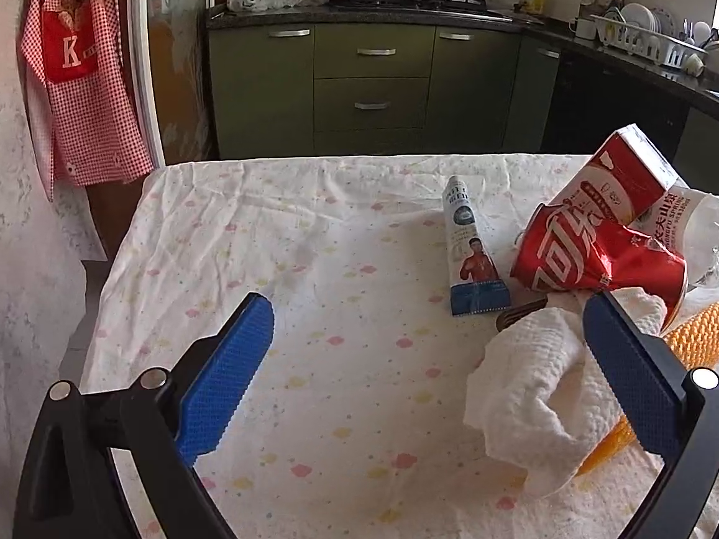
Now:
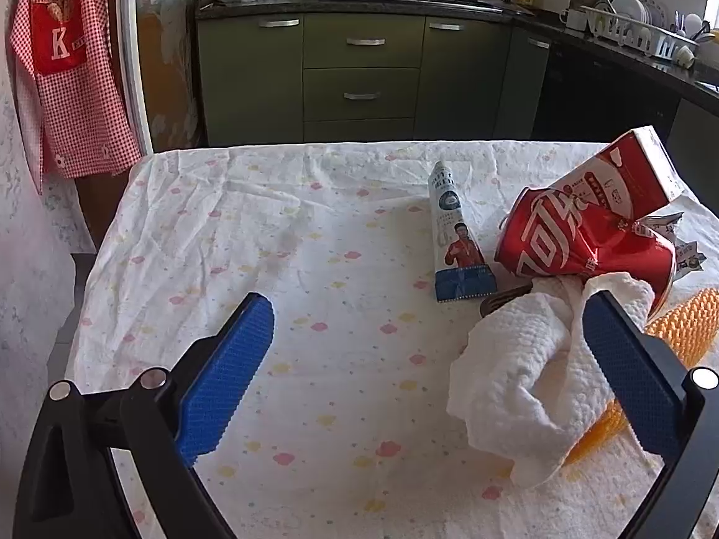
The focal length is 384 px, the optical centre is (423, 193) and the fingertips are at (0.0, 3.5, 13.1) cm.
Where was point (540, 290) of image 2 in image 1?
[555, 305]
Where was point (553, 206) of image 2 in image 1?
[568, 222]
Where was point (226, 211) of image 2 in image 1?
[241, 225]
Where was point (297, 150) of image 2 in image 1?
[311, 164]
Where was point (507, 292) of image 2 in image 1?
[522, 307]
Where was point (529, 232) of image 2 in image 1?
[544, 248]
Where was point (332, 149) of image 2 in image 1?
[346, 162]
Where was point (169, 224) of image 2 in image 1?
[184, 237]
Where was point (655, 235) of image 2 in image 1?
[668, 249]
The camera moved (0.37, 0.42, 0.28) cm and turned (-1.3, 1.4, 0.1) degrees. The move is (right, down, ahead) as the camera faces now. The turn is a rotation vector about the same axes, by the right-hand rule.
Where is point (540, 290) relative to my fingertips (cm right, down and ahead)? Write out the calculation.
Match in image 1: (555, 305)
Lens distortion: small
With the camera's turn undone = (555, 305) rotated by (1.3, -1.4, -0.1) degrees = (544, 295)
Parallax in y = 295 − 290 = 5 px, too small to triangulate
Depth ≈ 20.8 cm
Right of the camera ≈ 6.7 cm
Down from the camera ≈ 5.6 cm
Offset = (right, down, depth) − fingertips = (6.7, 5.6, 20.8) − (0.0, 3.5, 13.1) = (6.7, 2.1, 7.7) cm
Would closing now pinch that exact spot? no
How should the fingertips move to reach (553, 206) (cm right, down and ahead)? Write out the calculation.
Match in image 1: (568, 222)
Lens distortion: small
With the camera's turn undone = (568, 222) rotated by (1.3, -1.4, -0.1) degrees = (557, 213)
Parallax in y = 213 − 206 = 7 px, too small to triangulate
Depth ≈ 21.9 cm
Right of the camera ≈ 7.7 cm
Down from the camera ≈ 0.8 cm
Offset = (right, down, depth) − fingertips = (7.7, 0.8, 21.9) − (0.0, 3.5, 13.1) = (7.7, -2.7, 8.8) cm
Would closing now pinch that exact spot? no
